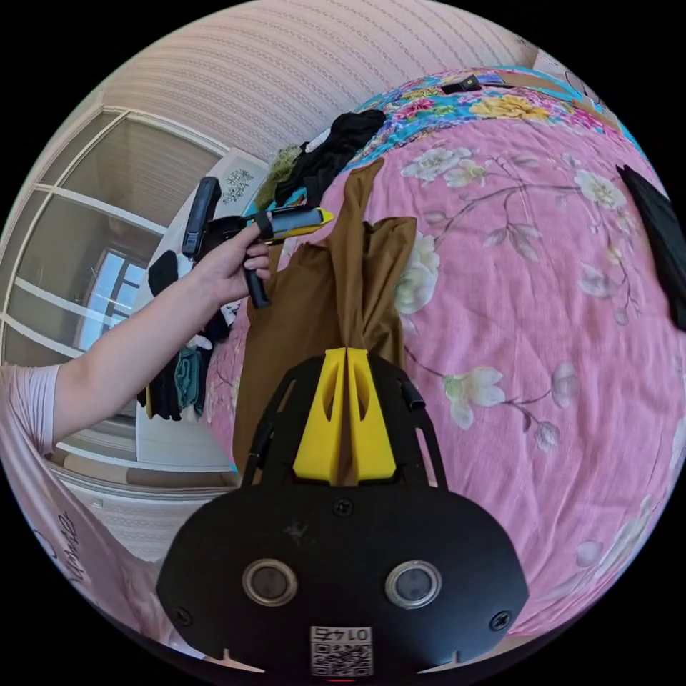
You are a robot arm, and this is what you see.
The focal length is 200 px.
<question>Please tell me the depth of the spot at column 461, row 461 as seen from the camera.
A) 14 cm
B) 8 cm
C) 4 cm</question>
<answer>A</answer>
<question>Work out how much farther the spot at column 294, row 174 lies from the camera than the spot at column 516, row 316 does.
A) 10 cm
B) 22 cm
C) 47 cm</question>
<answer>C</answer>
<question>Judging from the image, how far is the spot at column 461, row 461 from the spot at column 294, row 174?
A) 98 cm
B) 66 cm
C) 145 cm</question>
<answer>A</answer>
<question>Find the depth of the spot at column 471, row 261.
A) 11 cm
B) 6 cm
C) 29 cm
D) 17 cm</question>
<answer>D</answer>
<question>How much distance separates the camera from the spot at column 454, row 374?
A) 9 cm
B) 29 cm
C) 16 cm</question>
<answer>C</answer>
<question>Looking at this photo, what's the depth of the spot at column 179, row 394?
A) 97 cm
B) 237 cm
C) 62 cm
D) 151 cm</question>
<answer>C</answer>
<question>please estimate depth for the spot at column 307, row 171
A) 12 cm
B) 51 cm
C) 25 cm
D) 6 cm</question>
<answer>B</answer>
